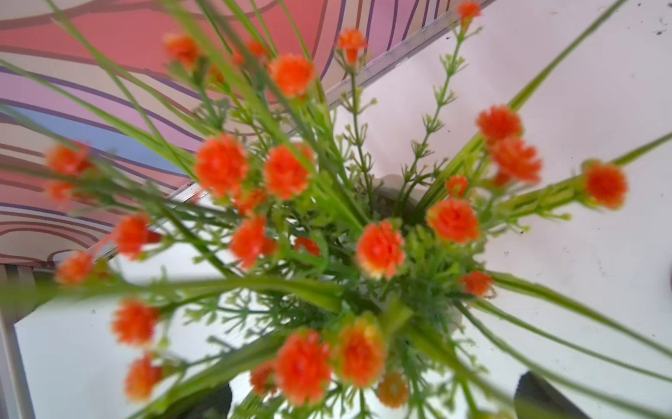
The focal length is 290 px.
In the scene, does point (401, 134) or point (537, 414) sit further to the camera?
point (401, 134)

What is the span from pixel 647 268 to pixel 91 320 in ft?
1.284

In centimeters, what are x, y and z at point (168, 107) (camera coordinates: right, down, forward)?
(-12.5, -7.2, 24.0)

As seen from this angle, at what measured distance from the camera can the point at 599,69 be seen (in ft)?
0.676

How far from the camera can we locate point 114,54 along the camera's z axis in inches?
7.84

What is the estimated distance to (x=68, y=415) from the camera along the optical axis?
0.723 feet

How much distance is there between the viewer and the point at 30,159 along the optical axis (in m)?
0.223

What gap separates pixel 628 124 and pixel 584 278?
11.4cm

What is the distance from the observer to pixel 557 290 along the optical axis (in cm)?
17.3

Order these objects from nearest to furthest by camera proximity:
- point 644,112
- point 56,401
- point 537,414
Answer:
point 537,414 < point 644,112 < point 56,401

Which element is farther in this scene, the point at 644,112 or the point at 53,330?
the point at 53,330

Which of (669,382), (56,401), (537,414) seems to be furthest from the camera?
(56,401)

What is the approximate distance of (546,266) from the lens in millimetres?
178

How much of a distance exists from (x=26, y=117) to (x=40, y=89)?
0.073ft

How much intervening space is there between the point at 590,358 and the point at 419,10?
290 millimetres

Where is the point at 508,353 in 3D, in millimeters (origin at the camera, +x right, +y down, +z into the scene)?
(109, 85, 168)

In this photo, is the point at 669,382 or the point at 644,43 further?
the point at 644,43

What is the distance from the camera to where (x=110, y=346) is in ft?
0.747

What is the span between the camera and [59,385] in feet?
0.748

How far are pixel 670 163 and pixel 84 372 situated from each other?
43.8cm

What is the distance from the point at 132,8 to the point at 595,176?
23.6cm

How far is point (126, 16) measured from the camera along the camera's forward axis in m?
0.187

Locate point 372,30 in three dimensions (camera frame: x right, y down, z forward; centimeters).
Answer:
(3.5, -15.1, 26.6)
